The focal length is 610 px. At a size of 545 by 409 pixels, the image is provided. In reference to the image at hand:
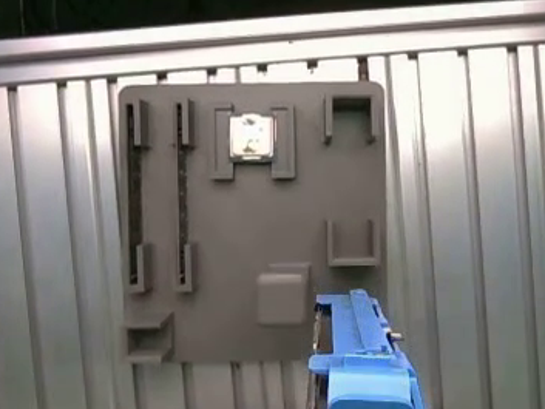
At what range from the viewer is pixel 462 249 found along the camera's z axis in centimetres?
47.9

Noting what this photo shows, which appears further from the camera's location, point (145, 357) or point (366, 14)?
point (366, 14)

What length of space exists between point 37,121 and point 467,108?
1.123 feet

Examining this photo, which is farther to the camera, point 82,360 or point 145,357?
point 82,360

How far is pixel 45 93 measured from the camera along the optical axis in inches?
19.81

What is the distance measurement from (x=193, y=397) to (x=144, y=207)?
0.158 metres

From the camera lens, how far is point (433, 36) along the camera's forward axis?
1.578 feet

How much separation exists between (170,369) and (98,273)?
0.316ft

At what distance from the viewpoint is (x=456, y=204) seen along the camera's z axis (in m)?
0.479

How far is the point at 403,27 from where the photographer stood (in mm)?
483

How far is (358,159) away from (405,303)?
121mm

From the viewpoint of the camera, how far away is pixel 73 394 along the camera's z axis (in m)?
0.503

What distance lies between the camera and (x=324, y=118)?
0.459 metres

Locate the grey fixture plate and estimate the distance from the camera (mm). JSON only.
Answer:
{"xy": [250, 216], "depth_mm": 483}

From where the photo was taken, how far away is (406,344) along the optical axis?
1.578ft

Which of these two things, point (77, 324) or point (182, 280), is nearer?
point (182, 280)

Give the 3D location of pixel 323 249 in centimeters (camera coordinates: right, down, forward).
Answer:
(4.1, 3.5, 47.9)

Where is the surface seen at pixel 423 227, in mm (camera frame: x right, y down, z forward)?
(122, 19, 482)
